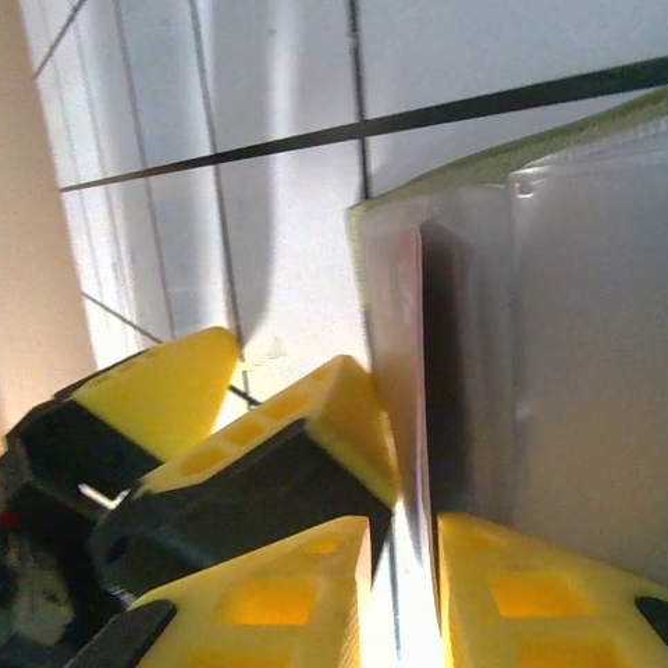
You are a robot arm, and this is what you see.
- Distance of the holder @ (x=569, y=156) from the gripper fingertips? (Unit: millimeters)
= 71
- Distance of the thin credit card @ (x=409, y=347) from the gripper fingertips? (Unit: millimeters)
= 45
